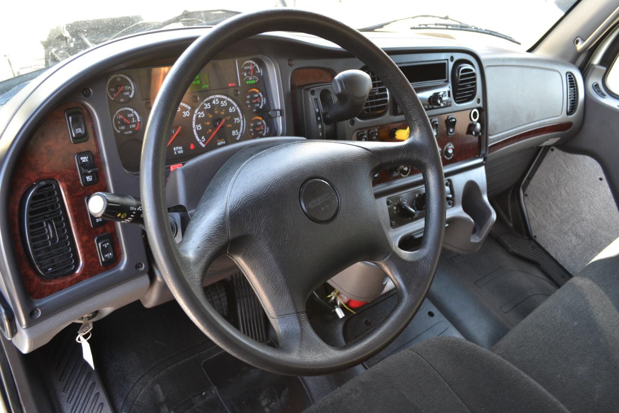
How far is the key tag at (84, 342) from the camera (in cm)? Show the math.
Endpoints: (86, 315), (88, 364)
True size ~ 12.1 cm
Apparent size = sqrt((88 - 86)**2 + (364 - 315)**2) = 49 px
Focal length ~ 460 px
Depth = focal length * true size / apparent size = 460 * 12.1 / 49 = 113.6 cm
